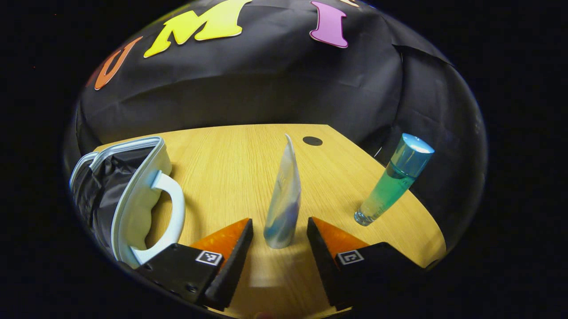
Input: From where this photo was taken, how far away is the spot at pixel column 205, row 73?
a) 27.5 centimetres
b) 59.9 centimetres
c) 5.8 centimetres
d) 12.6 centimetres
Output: a
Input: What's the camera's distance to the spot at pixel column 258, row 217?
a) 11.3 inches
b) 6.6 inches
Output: b
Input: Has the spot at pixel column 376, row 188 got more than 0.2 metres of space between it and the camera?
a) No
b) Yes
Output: a
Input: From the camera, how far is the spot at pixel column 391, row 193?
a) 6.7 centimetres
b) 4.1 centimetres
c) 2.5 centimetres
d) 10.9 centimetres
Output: d
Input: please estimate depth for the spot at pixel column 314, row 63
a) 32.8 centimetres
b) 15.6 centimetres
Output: a
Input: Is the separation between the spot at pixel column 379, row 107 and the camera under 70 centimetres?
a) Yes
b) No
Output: a
